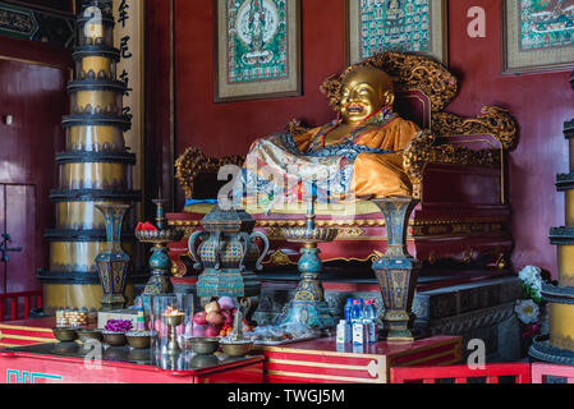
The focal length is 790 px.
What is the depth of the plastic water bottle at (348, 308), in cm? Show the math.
Endpoints: (348, 297), (347, 321)
Real size ≈ 10.6 cm
Size in the image = √((348 - 347)² + (321 - 297)²) = 24 px
Depth = focal length × real size / size in the image = 790 × 10.6 / 24 = 348.9 cm
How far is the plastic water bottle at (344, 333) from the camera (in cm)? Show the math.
Endpoints: (343, 319), (342, 344)
Real size ≈ 10.4 cm
Size in the image = √((343 - 342)² + (344 - 319)²) = 25 px
Depth = focal length × real size / size in the image = 790 × 10.4 / 25 = 328.6 cm
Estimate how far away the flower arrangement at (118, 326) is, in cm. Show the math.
Endpoints: (104, 325), (133, 326)
Real size ≈ 12.4 cm
Size in the image = √((133 - 104)² + (326 - 325)²) = 29 px
Depth = focal length × real size / size in the image = 790 × 12.4 / 29 = 337.8 cm
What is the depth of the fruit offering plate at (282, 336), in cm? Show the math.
Endpoints: (243, 336), (319, 332)
Real size ≈ 32.6 cm
Size in the image = √((319 - 243)² + (336 - 332)²) = 76 px
Depth = focal length × real size / size in the image = 790 × 32.6 / 76 = 338.9 cm
